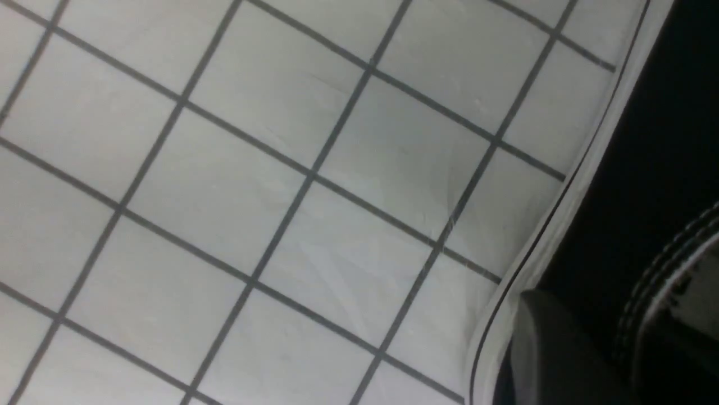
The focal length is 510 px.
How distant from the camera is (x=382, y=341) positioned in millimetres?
167

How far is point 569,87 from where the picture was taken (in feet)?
0.564

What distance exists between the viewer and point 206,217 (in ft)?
0.550

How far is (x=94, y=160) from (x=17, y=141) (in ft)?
0.085

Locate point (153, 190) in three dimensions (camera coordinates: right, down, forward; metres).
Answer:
(-0.071, -0.007, 0.167)

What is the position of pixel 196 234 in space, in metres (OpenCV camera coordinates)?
(-0.057, 0.008, 0.167)

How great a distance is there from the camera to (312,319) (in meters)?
0.167

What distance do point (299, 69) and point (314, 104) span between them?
0.013m

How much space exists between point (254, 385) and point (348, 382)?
0.101 ft

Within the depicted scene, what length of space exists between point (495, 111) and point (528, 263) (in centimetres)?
5.2

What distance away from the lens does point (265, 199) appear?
16.8 cm

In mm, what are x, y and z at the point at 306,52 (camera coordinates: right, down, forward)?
(-21, -53, 170)

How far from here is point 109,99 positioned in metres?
0.168

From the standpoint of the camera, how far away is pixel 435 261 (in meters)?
0.168

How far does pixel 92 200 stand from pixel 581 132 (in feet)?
0.535

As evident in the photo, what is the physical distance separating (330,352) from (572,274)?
0.082m

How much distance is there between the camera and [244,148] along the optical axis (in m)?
0.169

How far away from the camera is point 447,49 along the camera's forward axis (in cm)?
17.1
